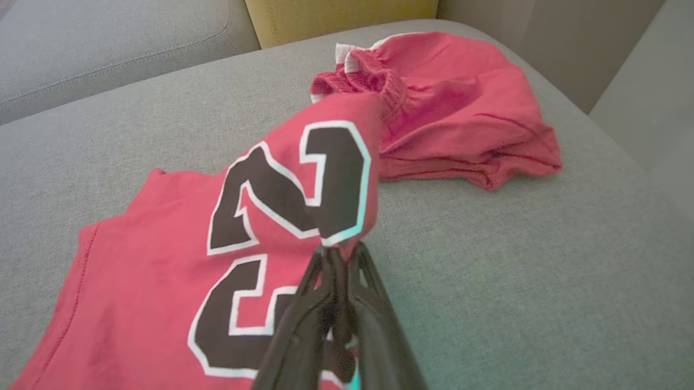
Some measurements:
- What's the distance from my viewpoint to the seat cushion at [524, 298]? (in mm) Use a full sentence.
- From the viewpoint of this photo, the seat cushion at [524, 298] is 175 millimetres away.
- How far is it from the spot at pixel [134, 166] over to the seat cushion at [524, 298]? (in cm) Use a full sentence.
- The distance separating the spot at pixel [134, 166] and the seat cushion at [524, 298] is roughly 31.0 centimetres.
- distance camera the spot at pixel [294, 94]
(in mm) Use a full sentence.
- The depth of the spot at pixel [294, 94] is 305 millimetres.
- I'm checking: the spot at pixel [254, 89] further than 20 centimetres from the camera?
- yes
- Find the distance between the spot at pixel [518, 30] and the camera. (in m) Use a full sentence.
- From the viewpoint of this photo, the spot at pixel [518, 30] is 0.412 metres away.
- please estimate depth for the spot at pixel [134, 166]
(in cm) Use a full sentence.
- Measured from the camera, the spot at pixel [134, 166] is 24.8 centimetres away.
